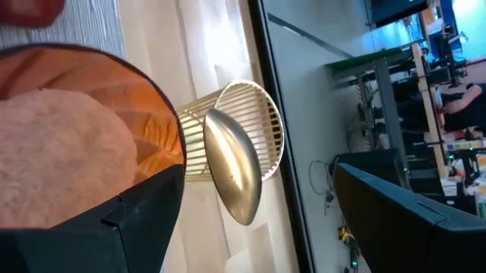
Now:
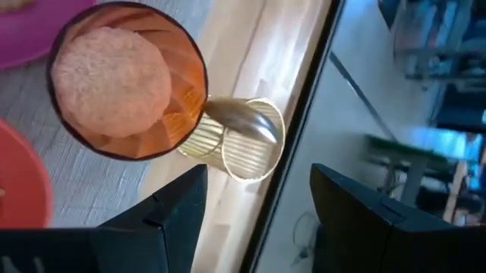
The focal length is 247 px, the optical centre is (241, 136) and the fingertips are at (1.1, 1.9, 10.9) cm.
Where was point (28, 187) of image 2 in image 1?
out of view
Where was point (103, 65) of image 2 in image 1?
[23, 153]
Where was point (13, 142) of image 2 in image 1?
out of view
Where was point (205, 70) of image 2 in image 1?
[156, 87]
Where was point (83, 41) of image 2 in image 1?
out of view
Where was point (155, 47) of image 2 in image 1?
[79, 93]
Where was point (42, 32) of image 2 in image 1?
out of view
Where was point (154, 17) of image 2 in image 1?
[49, 54]
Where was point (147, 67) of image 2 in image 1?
[86, 122]
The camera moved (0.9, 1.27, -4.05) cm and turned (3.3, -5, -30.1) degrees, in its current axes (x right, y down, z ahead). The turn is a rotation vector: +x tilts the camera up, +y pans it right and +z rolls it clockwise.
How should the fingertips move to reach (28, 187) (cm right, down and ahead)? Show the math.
Same point in image 1: out of view, so can't triangulate
Estimated depth ~ 16.4 cm
Right of the camera ~ -14.3 cm
Down from the camera ~ 3.4 cm
Offset = (right, down, depth) - fingertips = (-14.3, 3.4, 16.4) - (1.1, 1.9, 10.9) = (-15.4, 1.5, 5.5) cm
Between the fingers? no
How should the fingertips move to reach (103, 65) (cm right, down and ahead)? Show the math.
Same point in image 1: (23, 153)
Lens distortion: small
Corrected for the turn = (23, 153) rotated by (-3.3, 5, 30.1) degrees = (75, 67)
Shift in x = 75 - 103 = -28 px
Pixels from centre = 75 - 241 = -166 px
Depth = (focal length * move right - pixels from centre * move ahead) / shift = (247 * 0.9 - (-166) * (-4.05)) / (-28) = (222.3 - 672.3) / (-28) = -450 / (-28) = 16.1 cm
Right of the camera = (x - centre x) * depth / focal length = (103 - 241) * 16.1 / 247 = -9.0 cm
Down from the camera = (y - centre y) * depth / focal length = (65 - 136) * 16.1 / 247 = -4.6 cm
Offset = (right, down, depth) - fingertips = (-9.0, -4.6, 16.1) - (1.1, 1.9, 10.9) = (-10.1, -6.5, 5.2) cm
Between the fingers? no
